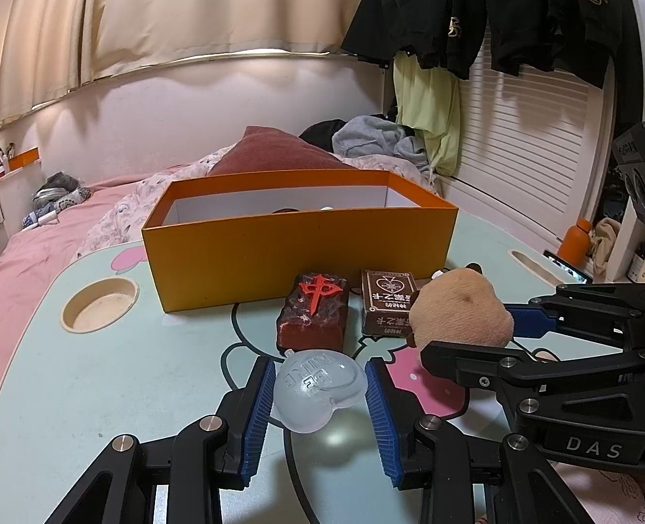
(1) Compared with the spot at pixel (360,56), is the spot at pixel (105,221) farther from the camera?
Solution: No.
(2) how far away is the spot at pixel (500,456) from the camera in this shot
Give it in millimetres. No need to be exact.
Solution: Looks like 58 mm.
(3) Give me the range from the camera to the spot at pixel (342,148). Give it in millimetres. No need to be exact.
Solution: It's roughly 1262 mm from the lens.
